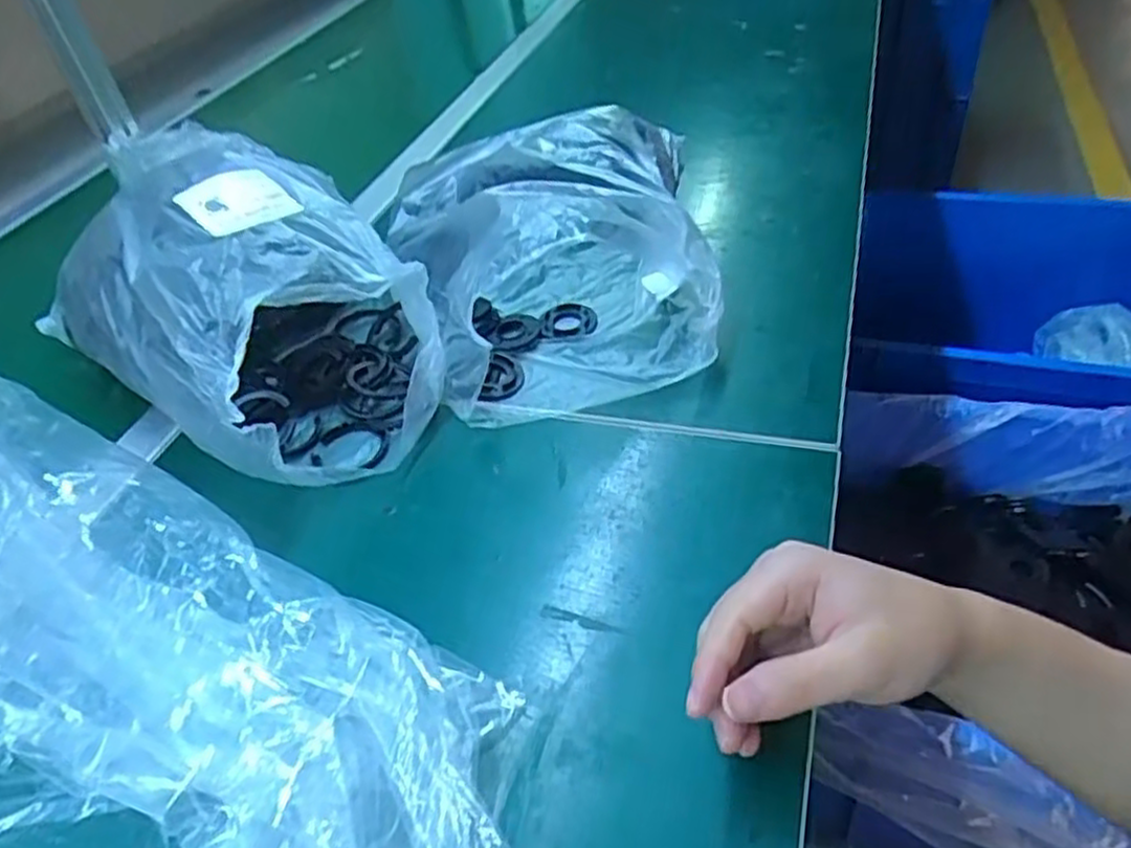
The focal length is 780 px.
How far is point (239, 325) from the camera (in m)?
0.470
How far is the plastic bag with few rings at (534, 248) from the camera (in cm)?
60.4
